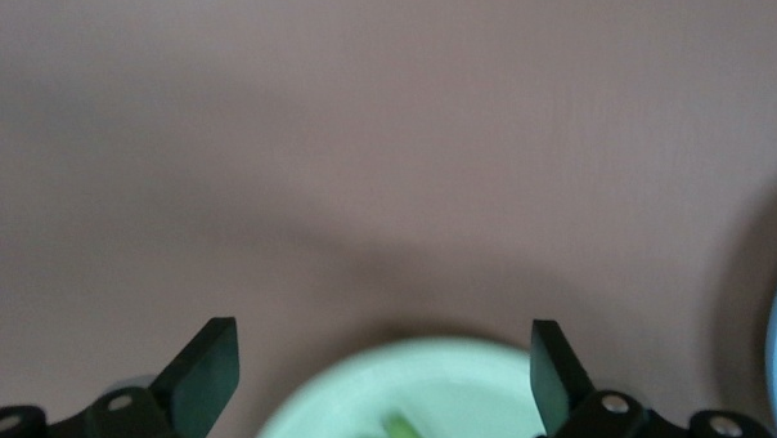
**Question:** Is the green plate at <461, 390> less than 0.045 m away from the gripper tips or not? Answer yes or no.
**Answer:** no

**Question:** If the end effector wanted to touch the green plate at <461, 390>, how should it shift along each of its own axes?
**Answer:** 0.032 m right; 0.056 m down; 0.071 m forward

